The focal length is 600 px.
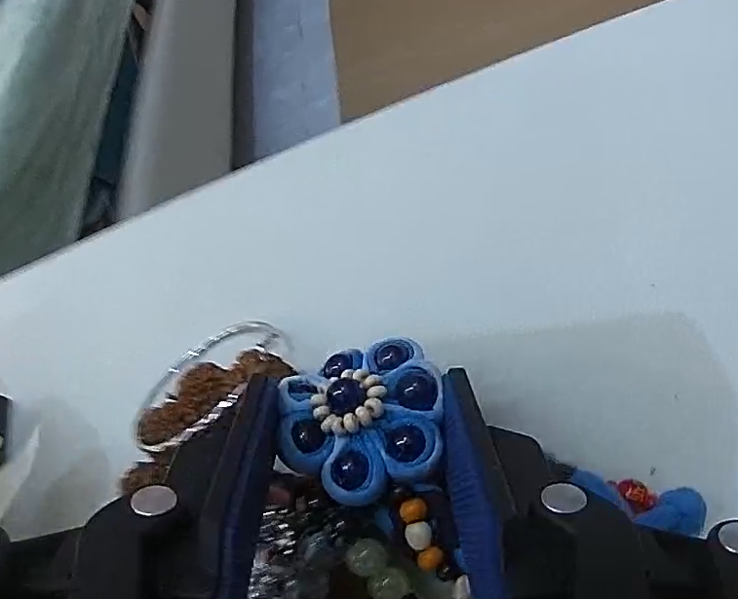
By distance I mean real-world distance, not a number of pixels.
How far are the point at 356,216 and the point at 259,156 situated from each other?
750mm

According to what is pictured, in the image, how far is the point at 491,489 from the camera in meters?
0.08

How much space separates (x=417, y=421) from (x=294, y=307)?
0.244ft

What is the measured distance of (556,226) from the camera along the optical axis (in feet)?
0.49

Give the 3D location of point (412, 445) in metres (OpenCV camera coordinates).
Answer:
(0.009, 0.029, 0.115)

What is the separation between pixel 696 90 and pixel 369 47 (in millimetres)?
820

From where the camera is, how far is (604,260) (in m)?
0.14

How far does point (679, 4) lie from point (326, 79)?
0.81 meters

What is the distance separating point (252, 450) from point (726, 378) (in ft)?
0.33

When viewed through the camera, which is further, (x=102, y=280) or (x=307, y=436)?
(x=102, y=280)

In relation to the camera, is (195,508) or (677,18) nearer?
(195,508)

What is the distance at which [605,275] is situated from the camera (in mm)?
139

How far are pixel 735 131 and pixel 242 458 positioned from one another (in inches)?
5.56

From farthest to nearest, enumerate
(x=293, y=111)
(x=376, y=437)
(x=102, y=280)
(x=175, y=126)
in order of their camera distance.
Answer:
1. (x=293, y=111)
2. (x=175, y=126)
3. (x=102, y=280)
4. (x=376, y=437)

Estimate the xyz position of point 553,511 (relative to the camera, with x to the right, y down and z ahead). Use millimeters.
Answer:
(24, 29, 74)

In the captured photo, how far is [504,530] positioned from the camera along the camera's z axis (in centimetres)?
7.4

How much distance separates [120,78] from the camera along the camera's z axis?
0.59m

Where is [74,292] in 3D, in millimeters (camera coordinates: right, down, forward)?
(-122, -1, 229)

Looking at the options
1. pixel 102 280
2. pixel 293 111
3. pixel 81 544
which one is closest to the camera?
pixel 81 544

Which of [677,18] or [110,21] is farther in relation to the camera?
[110,21]

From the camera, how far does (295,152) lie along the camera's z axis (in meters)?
0.20

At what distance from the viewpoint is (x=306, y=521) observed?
4.73 inches

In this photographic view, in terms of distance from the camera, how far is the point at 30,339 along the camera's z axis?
0.23m
